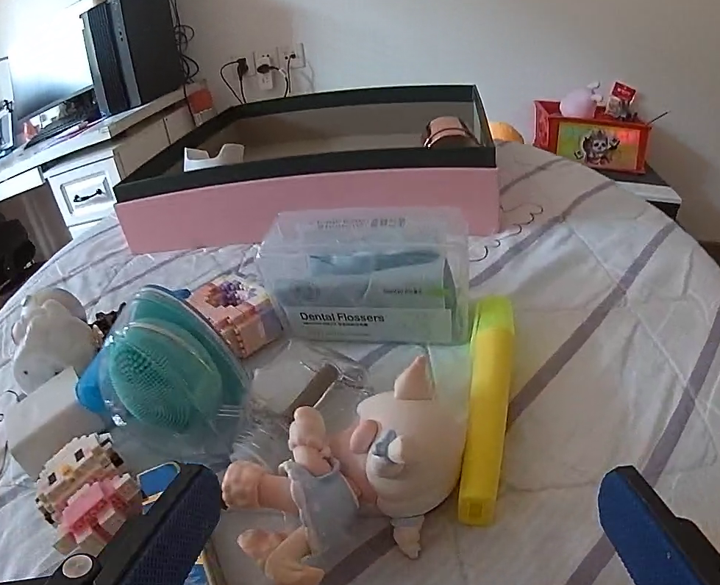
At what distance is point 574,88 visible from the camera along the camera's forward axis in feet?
4.112

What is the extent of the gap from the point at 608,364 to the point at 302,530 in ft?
0.474

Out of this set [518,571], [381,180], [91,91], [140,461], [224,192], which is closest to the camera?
[518,571]

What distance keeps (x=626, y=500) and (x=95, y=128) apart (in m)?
1.370

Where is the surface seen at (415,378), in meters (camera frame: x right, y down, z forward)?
(0.017, 0.026, 0.136)

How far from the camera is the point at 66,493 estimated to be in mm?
132

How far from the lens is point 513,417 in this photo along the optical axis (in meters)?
0.162

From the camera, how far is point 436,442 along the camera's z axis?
12.4 centimetres

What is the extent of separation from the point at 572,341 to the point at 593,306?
0.032 m

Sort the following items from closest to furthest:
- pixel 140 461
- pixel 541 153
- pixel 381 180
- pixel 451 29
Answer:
pixel 140 461, pixel 381 180, pixel 541 153, pixel 451 29

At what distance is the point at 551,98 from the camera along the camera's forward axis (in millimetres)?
1290

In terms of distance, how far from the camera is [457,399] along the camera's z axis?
0.575 feet

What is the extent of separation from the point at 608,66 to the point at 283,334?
1483mm

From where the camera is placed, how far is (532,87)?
128.4 centimetres

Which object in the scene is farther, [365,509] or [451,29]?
[451,29]

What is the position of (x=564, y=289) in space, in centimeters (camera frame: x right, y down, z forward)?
(10.8, -0.3, 22.4)

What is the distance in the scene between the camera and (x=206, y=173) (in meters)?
0.293

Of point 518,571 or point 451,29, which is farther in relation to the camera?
point 451,29

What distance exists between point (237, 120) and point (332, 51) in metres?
1.015

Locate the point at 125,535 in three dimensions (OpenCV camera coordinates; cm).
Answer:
(-4.8, 4.6, 7.2)

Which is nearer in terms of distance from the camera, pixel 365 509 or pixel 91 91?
pixel 365 509

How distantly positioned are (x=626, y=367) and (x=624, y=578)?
98mm

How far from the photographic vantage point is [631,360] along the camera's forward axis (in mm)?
175
